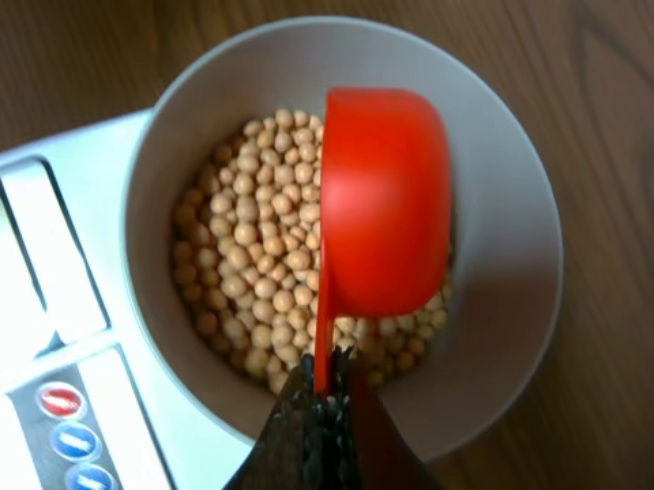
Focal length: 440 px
1. From the camera's point of view, which is nearer: the point at (117, 196) or the point at (168, 260)?
A. the point at (117, 196)
B. the point at (168, 260)
B
2. the point at (19, 396) vs the point at (606, 214), which is further away
A. the point at (19, 396)
B. the point at (606, 214)
B
3. What distance is the point at (198, 150) from the camera at?
A. 131 mm
B. 62 mm
A
4. How far back from the lens is the point at (126, 425)?
A. 147 mm
B. 226 mm
A
5. Would the point at (570, 343) be more than 290 mm from the camera in this shot?
A. No
B. Yes
A
